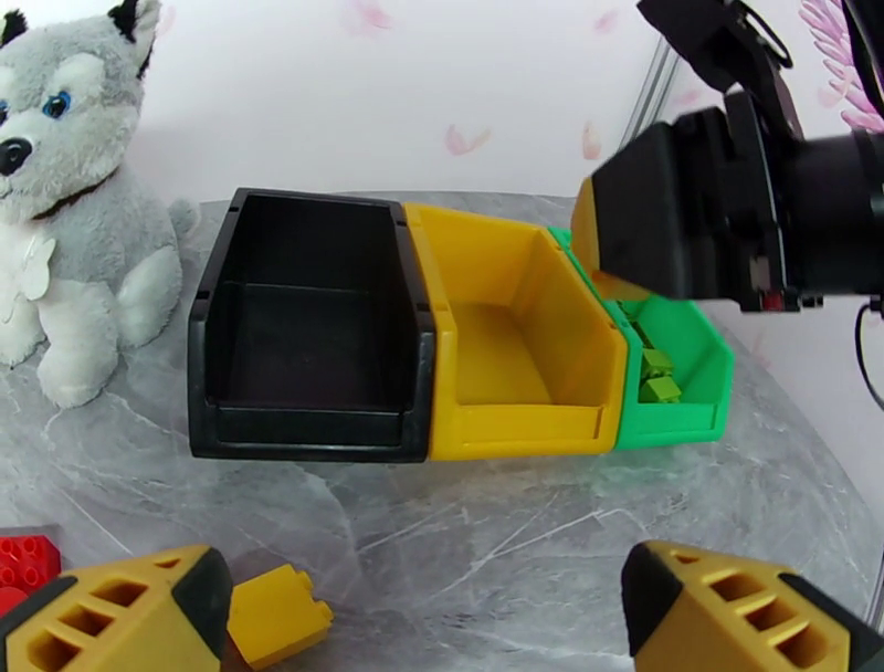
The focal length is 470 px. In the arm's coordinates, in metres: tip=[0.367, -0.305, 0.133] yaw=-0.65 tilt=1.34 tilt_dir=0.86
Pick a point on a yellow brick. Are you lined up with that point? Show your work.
Yellow brick: at (277, 619)
Spot straight below the gripper: (363, 659)
Offset right in the picture ≈ -0.038 m
Offset up in the picture ≈ 0.007 m
Picture right, in the arm's axes = (cos(yaw), sin(yaw)) = (cos(-0.65), sin(-0.65)) = (0.796, -0.605)
Picture up, in the arm's axes = (-sin(yaw), cos(yaw)) = (0.605, 0.796)
Move = offset right × picture right + offset up × picture up = -0.038 × (0.796, -0.605) + 0.007 × (0.605, 0.796) = (-0.026, 0.029) m
Goal = tip + move = (0.367, -0.305) + (-0.026, 0.029) = (0.341, -0.276) m
Length of the move = √((-0.026)² + 0.029²) = 0.039 m
Lined up (within 0.02 m)? 0.039 ≥ 0.02, so no
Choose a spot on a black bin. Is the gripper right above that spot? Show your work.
Black bin: at (311, 332)
Spot straight below the gripper: (363, 659)
Offset right in the picture ≈ -0.054 m
Offset up in the picture ≈ 0.209 m
Picture right, in the arm's axes = (cos(yaw), sin(yaw)) = (cos(-0.65), sin(-0.65)) = (0.796, -0.605)
Picture up, in the arm's axes = (-sin(yaw), cos(yaw)) = (0.605, 0.796)
Move = offset right × picture right + offset up × picture up = -0.054 × (0.796, -0.605) + 0.209 × (0.605, 0.796) = (0.083, 0.199) m
Goal = tip + move = (0.367, -0.305) + (0.083, 0.199) = (0.450, -0.106) m
Length of the move = √(0.083² + 0.199²) = 0.216 m
Lined up (within 0.02 m)? 0.216 ≥ 0.02, so no
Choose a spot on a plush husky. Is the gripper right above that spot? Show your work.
Plush husky: at (90, 262)
Spot straight below the gripper: (363, 659)
Offset right in the picture ≈ -0.177 m
Offset up in the picture ≈ 0.138 m
Picture right, in the arm's axes = (cos(yaw), sin(yaw)) = (cos(-0.65), sin(-0.65)) = (0.796, -0.605)
Picture up, in the arm's axes = (-sin(yaw), cos(yaw)) = (0.605, 0.796)
Move = offset right × picture right + offset up × picture up = -0.177 × (0.796, -0.605) + 0.138 × (0.605, 0.796) = (-0.057, 0.217) m
Goal = tip + move = (0.367, -0.305) + (-0.057, 0.217) = (0.310, -0.088) m
Length of the move = √((-0.057)² + 0.217²) = 0.224 m
Lined up (within 0.02 m)? 0.224 ≥ 0.02, so no
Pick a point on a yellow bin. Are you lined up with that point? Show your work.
Yellow bin: at (529, 348)
Spot straight below the gripper: (363, 659)
Offset right in the picture ≈ 0.110 m
Offset up in the picture ≈ 0.232 m
Picture right, in the arm's axes = (cos(yaw), sin(yaw)) = (cos(-0.65), sin(-0.65)) = (0.796, -0.605)
Picture up, in the arm's axes = (-sin(yaw), cos(yaw)) = (0.605, 0.796)
Move = offset right × picture right + offset up × picture up = 0.110 × (0.796, -0.605) + 0.232 × (0.605, 0.796) = (0.228, 0.118) m
Goal = tip + move = (0.367, -0.305) + (0.228, 0.118) = (0.595, -0.187) m
Length of the move = √(0.228² + 0.118²) = 0.257 m
Lined up (within 0.02 m)? 0.257 ≥ 0.02, so no
